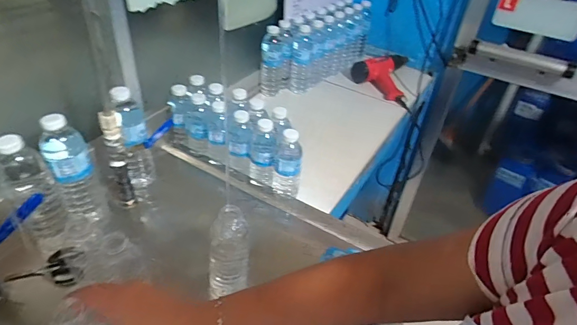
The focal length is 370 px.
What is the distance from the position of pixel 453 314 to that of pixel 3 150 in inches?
23.56

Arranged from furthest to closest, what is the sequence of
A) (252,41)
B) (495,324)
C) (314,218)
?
(252,41) → (314,218) → (495,324)

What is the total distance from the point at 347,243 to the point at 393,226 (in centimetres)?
123.8

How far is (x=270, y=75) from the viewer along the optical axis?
1.141m

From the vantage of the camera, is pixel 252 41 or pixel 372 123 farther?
pixel 372 123

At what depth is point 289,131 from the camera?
71.5 cm

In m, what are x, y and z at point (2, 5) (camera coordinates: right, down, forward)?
(-0.546, -0.300, 0.712)

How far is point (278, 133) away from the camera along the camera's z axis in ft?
2.538

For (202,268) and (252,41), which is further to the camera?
(252,41)

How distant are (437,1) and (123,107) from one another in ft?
3.248

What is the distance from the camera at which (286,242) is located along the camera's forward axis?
68.9cm

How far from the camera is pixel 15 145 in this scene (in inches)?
20.63

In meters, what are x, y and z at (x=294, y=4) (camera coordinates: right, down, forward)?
(0.017, -0.483, 1.142)

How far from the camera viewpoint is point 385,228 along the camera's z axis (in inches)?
73.82

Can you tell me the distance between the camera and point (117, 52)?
0.705m

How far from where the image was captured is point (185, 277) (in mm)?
639

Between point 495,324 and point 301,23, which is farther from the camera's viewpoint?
point 301,23

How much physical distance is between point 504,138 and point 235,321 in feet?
7.011

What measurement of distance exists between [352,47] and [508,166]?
121.2cm

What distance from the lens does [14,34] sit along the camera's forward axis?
74.2 cm

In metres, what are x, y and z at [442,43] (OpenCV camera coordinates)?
(0.518, -0.399, 1.254)

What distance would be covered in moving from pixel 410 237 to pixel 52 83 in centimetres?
160.0

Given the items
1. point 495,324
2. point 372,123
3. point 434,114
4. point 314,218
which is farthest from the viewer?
point 434,114
